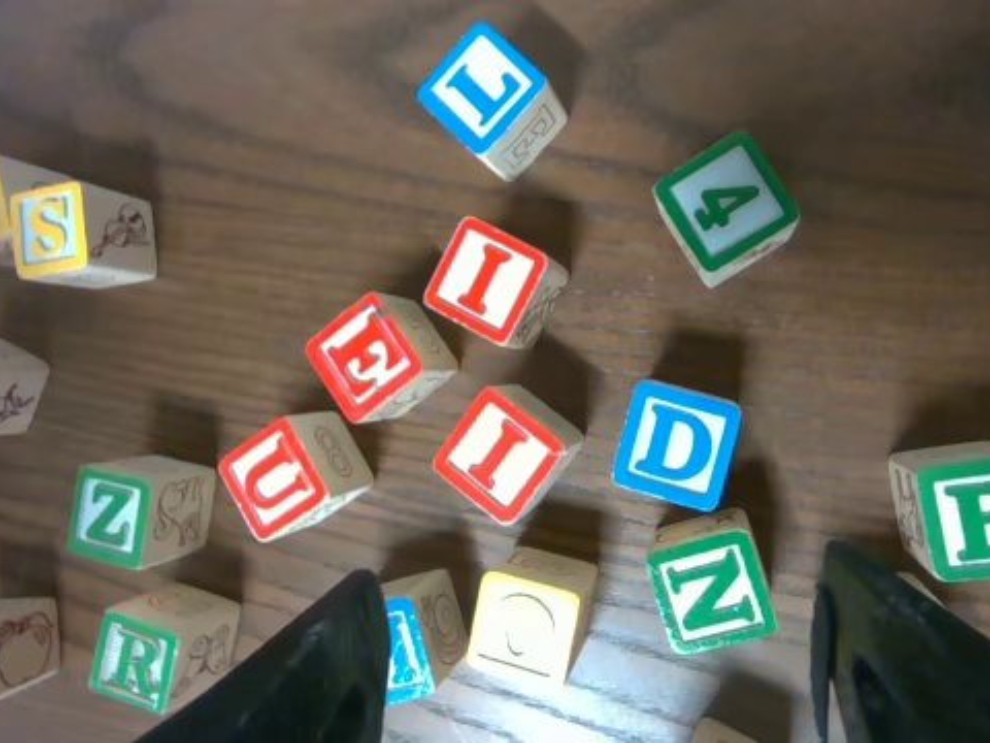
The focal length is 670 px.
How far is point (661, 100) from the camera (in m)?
0.216
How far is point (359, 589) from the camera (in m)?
0.087
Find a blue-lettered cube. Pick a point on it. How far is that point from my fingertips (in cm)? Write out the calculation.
Where the fingertips would meet: at (579, 613), depth: about 9.5 cm
Blue-lettered cube: at (489, 95), depth: about 19.5 cm
Forward = object depth - fingertip depth = 19.5 - 9.5 = 10.0 cm
Right of the fingertips: about -2.7 cm
Down from the fingertips: about -11.4 cm
Total distance = sqrt(forward^2 + right^2 + down^2) = sqrt(10.0^2 + (-2.7)^2 + (-11.4)^2) = 15.4 cm
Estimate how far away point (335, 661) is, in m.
0.077
